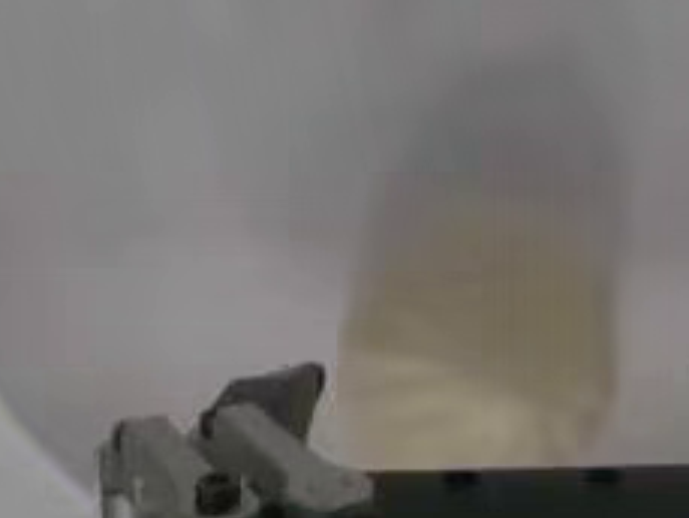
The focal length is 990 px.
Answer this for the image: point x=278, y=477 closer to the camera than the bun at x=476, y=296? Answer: Yes.
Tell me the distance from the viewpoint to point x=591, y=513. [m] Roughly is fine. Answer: Looks like 0.16 m.
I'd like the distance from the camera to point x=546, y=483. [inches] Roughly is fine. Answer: Roughly 7 in.
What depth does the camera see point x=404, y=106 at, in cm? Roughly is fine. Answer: Around 28 cm.
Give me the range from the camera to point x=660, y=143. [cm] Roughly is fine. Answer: It's about 28 cm away.
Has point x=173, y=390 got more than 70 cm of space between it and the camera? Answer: No.
